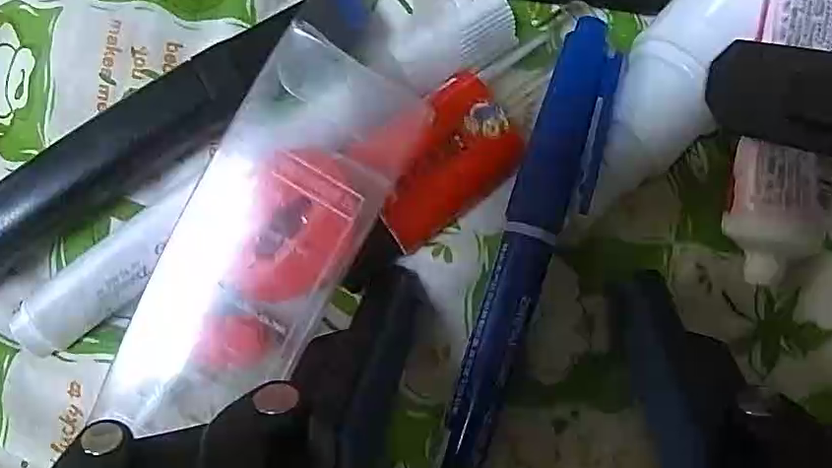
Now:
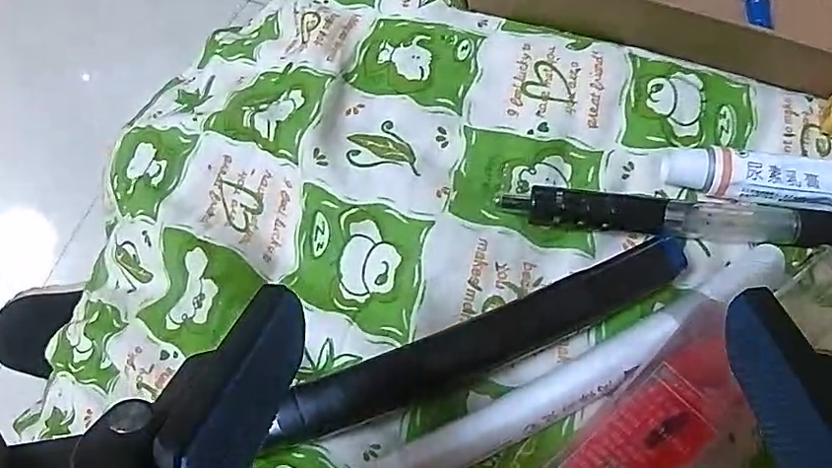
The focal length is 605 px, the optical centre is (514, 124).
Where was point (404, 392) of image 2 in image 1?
[24, 228]
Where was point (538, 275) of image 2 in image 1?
[182, 56]
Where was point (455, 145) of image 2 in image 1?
out of view
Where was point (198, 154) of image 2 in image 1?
out of view
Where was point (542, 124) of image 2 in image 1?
out of view
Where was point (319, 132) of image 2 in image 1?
out of view
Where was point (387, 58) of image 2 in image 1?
out of view
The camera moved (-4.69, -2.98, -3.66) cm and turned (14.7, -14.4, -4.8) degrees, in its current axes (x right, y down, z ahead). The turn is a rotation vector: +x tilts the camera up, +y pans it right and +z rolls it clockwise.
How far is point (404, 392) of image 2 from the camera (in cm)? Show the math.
Same point in image 1: (24, 228)
Lens distortion: too large to triangulate
Depth ≈ 14.0 cm
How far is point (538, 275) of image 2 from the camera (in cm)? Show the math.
Same point in image 1: (182, 56)
Lens distortion: too large to triangulate
Depth ≈ 16.8 cm
